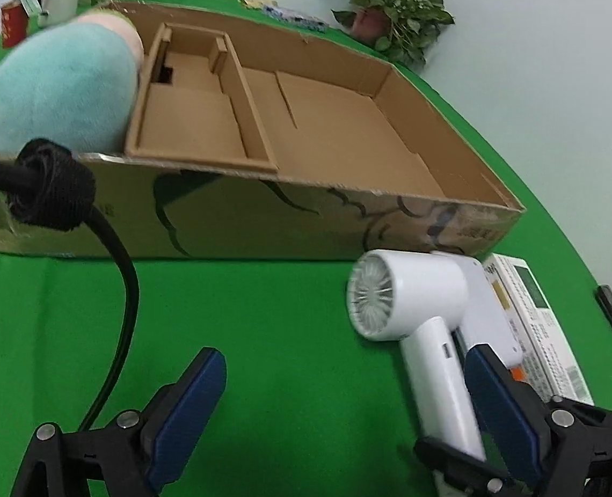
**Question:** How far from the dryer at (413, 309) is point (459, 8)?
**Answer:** 1117 millimeters

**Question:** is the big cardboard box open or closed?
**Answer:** it's open at the top.

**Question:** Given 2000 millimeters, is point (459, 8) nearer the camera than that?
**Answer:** yes

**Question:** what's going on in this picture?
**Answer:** a gripper with dark blue pads is over a green surface, near a white handheld device shaped like a hair dryer, a big cardboard box, a plush toy and a few other items.

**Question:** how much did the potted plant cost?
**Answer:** can't tell from the photo

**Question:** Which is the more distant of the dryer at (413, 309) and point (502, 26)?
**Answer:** point (502, 26)

